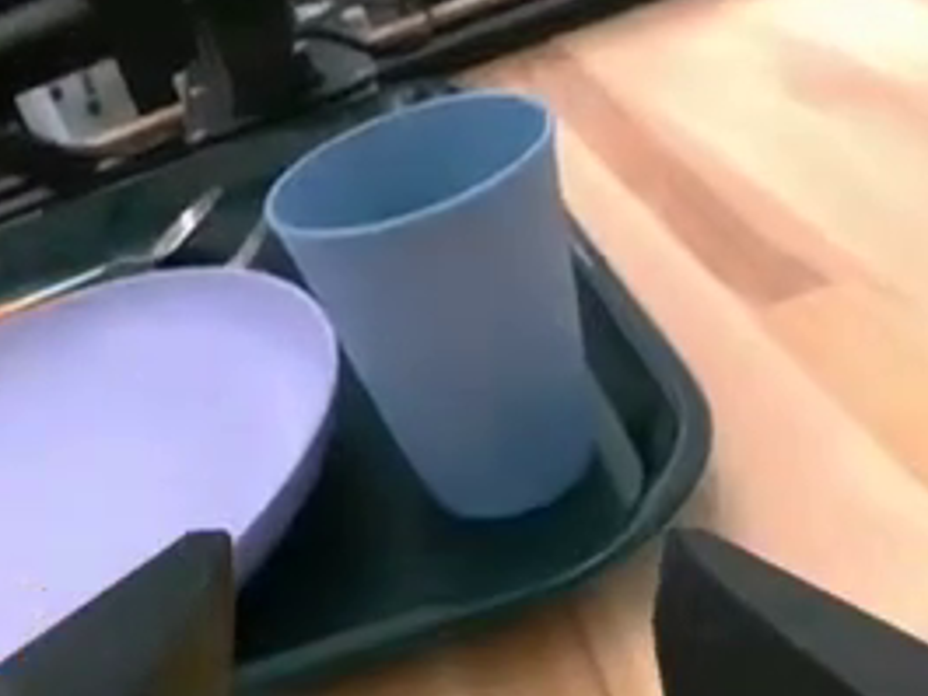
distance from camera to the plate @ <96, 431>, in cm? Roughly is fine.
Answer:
Depth: 46 cm.
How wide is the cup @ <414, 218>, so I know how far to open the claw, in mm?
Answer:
Something like 68 mm.
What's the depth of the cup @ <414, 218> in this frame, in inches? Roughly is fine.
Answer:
It's roughly 11 in from the lens.
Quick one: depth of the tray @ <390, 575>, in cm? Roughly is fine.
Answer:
Around 34 cm.
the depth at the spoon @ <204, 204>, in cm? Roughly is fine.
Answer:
I'd say 64 cm.
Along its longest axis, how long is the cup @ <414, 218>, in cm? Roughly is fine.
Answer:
Roughly 12 cm at its longest.
